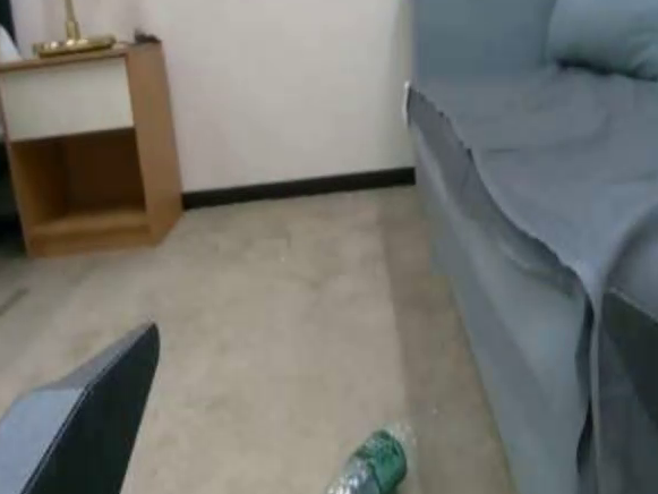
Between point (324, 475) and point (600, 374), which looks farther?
point (324, 475)

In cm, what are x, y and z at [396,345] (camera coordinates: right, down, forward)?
(12.8, 13.9, 104.9)

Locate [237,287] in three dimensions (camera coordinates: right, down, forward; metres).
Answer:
(-0.223, 0.074, 1.362)

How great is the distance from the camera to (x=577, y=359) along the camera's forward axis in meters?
0.409

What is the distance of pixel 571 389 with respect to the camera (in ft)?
1.472

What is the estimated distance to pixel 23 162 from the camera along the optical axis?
5.481ft

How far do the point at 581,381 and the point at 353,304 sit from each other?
31.93 inches

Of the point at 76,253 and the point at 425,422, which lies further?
the point at 76,253

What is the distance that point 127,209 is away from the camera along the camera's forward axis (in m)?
1.765

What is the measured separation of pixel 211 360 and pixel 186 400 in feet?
0.392

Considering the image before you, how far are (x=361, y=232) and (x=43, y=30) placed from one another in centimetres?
118.3

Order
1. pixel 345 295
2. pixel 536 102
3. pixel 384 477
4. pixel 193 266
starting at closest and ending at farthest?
pixel 384 477 → pixel 536 102 → pixel 345 295 → pixel 193 266

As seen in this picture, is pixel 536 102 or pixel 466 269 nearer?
pixel 466 269

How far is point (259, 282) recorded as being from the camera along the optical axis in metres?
1.374

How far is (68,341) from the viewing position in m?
1.207

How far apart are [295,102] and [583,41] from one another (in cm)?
92.1

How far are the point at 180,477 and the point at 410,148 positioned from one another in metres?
1.329

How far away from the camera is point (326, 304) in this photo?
1.224 metres

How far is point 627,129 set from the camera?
757mm

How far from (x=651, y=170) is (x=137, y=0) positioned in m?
1.682

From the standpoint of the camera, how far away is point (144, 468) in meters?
0.822

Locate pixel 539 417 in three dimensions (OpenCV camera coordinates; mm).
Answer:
(205, 125, 537)

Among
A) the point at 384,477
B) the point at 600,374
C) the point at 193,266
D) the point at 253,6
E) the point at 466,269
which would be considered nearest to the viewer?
the point at 600,374
